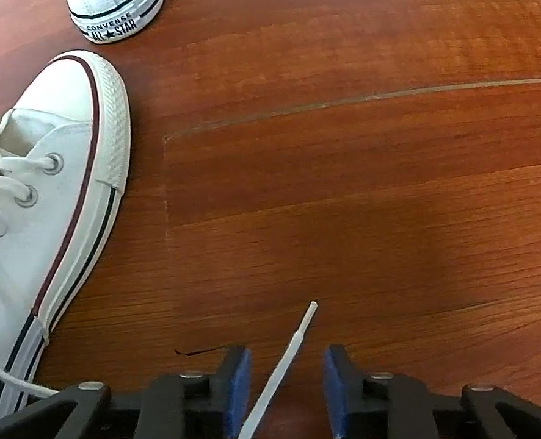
Tell me the distance from the viewpoint to the spot at pixel <188, 94>. Use cm.
26 centimetres
By what amount is the table at pixel <411, 192> deeper than the spot at pixel <381, 393>? Use cm.
12 centimetres
is the spot at pixel <215, 58> more distant from the lens than the spot at pixel <64, 187>
Write 1 for yes and 0 for no.
1
What distance separates the spot at pixel <240, 10> from the camera? Use cm.
29 centimetres
what depth is the spot at pixel <187, 127> at
Use cm.
25 centimetres
Give me the direct distance from the table at pixel <411, 192> to the spot at pixel <188, 94>. Use cm.
14 centimetres
How far into the scene is the spot at pixel <518, 378>, counting from the camera? Use cm.
18 centimetres
Calculate the distance from the spot at pixel <518, 378> to the spot at pixel <240, 10>. Use cm.
27 centimetres
